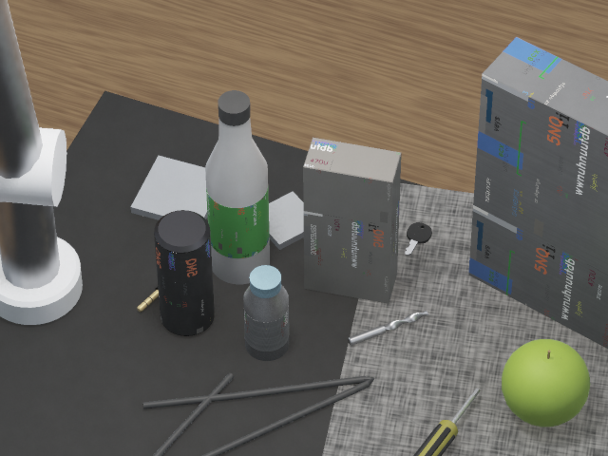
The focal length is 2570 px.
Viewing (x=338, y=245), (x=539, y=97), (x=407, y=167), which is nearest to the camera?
(x=539, y=97)

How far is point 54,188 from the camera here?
2.391 metres

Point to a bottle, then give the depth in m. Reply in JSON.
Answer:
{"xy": [266, 314], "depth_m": 2.435}

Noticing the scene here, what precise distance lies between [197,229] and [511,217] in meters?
0.300

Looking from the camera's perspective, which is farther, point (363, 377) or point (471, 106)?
point (471, 106)

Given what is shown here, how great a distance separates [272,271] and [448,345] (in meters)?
0.198

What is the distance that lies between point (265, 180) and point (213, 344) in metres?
0.171

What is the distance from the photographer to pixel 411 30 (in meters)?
3.964

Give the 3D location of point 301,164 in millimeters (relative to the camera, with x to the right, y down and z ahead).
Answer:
(-2, -65, 2656)

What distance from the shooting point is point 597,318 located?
2473mm

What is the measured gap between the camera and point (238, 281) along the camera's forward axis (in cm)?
254.8

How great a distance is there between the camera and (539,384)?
7.811 feet

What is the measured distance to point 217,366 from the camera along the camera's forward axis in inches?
97.83

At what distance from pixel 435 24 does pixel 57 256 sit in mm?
1572

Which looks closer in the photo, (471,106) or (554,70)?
(554,70)

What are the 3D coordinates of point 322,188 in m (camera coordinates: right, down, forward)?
(0.017, -0.037, 2.427)

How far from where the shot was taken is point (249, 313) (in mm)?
2444

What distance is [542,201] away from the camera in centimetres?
240.7
